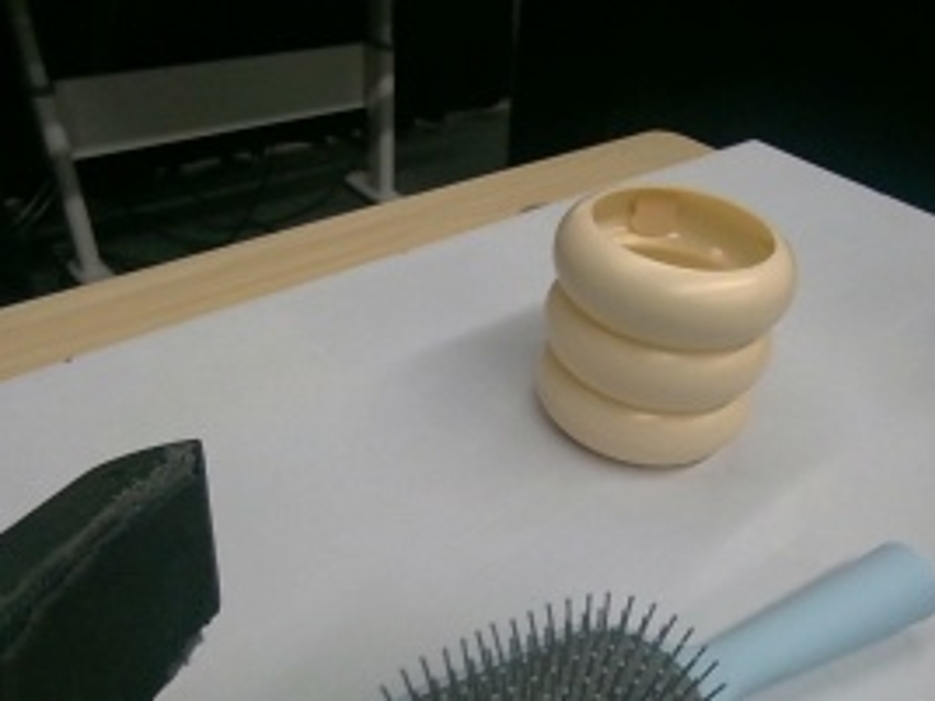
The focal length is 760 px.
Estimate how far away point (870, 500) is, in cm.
35.1
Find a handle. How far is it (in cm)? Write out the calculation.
Pixel: (873, 594)
Edge pixels: (807, 586), (842, 654)
Apparent size = sqrt((842 - 807)**2 + (654 - 586)**2) = 76 px
Physical size ~ 2.6 cm
Depth = focal length * physical size / apparent size = 760 * 2.6 / 76 = 26.0 cm
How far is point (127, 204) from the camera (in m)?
1.840
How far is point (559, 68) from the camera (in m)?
1.571
